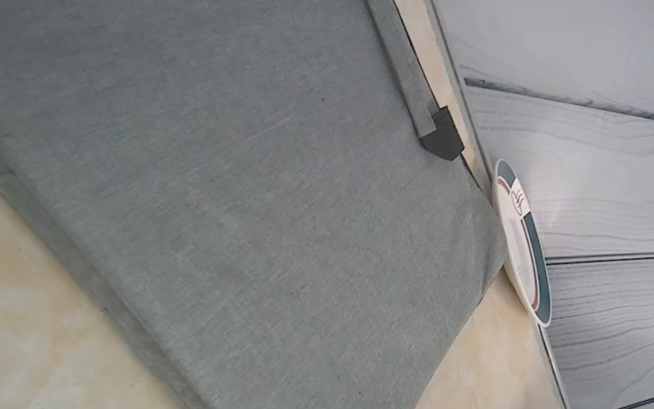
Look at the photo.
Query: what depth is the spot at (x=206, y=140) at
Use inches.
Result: 9.7
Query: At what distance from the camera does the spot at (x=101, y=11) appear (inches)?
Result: 9.1
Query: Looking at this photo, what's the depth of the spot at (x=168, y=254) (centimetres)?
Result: 22.2
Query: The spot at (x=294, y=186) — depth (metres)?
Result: 0.274
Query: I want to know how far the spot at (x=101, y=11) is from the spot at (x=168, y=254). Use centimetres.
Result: 10.0
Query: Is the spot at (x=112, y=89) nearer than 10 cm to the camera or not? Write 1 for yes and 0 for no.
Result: 0
